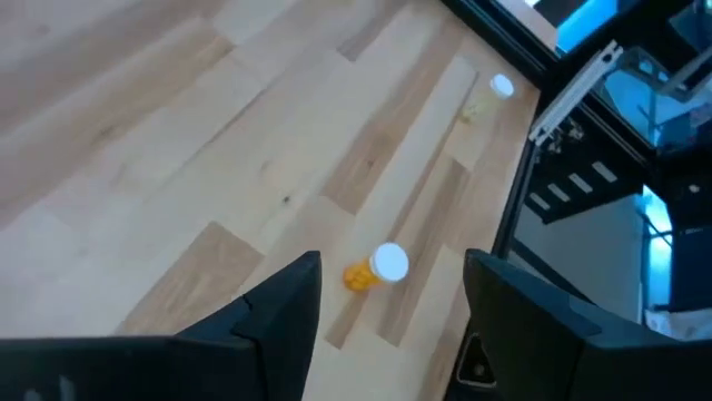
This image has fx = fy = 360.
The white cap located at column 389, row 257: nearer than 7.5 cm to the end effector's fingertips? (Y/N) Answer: N
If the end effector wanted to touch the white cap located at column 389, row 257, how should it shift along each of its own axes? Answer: right 1.0 cm; down 6.2 cm; forward 12.2 cm
